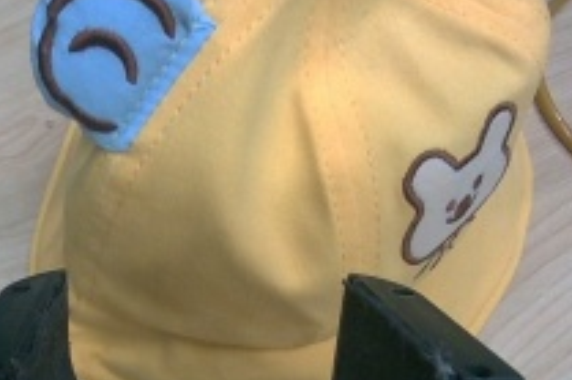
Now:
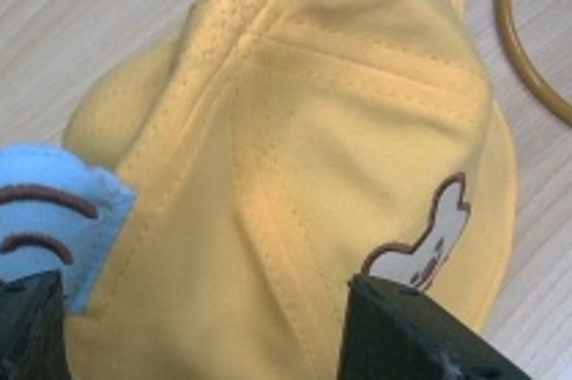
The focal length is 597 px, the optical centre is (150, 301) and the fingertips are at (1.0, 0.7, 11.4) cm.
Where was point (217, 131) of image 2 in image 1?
out of view
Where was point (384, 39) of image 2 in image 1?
out of view
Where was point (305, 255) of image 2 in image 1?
[357, 142]
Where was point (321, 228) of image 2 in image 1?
[377, 120]
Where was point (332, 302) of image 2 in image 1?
[374, 195]
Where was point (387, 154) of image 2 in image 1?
[449, 70]
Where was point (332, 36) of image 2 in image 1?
out of view
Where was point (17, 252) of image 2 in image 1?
[87, 53]
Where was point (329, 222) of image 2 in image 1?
[386, 117]
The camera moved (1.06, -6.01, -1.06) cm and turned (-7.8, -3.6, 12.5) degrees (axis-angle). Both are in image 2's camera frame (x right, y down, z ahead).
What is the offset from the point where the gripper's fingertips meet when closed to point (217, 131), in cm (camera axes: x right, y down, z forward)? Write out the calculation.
In image 1: out of view, so can't triangulate
Depth ≈ 14.1 cm
Right of the camera = (x - centre x) × depth / focal length = (217 - 150) × 14.1 / 597 = 1.6 cm
Down from the camera = (y - centre y) × depth / focal length = (131 - 301) × 14.1 / 597 = -4.0 cm
Offset = (right, down, depth) - fingertips = (1.6, -4.0, 14.1) - (1.0, 0.7, 11.4) = (0.6, -4.7, 2.7) cm
Between the fingers? no
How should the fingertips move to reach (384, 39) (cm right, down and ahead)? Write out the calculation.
In image 1: out of view, so can't triangulate
Depth ≈ 14.3 cm
Right of the camera = (x - centre x) × depth / focal length = (384 - 150) × 14.3 / 597 = 5.6 cm
Down from the camera = (y - centre y) × depth / focal length = (39 - 301) × 14.3 / 597 = -6.3 cm
Offset = (right, down, depth) - fingertips = (5.6, -6.3, 14.3) - (1.0, 0.7, 11.4) = (4.6, -7.0, 2.9) cm
Between the fingers? no
